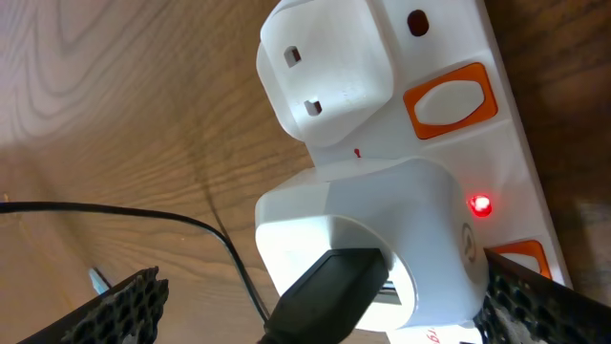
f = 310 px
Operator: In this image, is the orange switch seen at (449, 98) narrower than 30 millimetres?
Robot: yes
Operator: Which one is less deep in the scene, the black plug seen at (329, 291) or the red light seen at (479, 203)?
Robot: black plug
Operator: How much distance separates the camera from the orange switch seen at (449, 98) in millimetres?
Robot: 84
